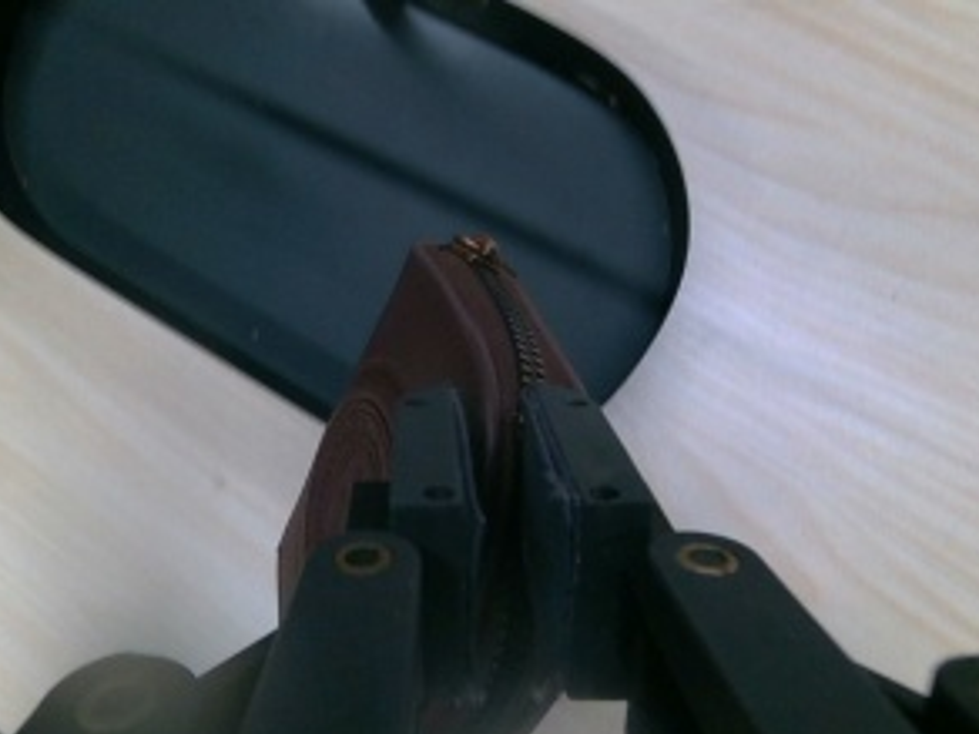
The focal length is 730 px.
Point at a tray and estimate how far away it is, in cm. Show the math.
Pixel: (219, 186)
Edges: (1, 209), (685, 209)
Span in pixels = 685 - 1 = 684 px
Actual span ≈ 27.0 cm
Distance = focal length · actual span / span in pixels = 730 · 27.0 / 684 = 28.8 cm
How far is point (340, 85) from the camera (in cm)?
27.8
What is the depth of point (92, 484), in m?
0.304
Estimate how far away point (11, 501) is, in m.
0.312
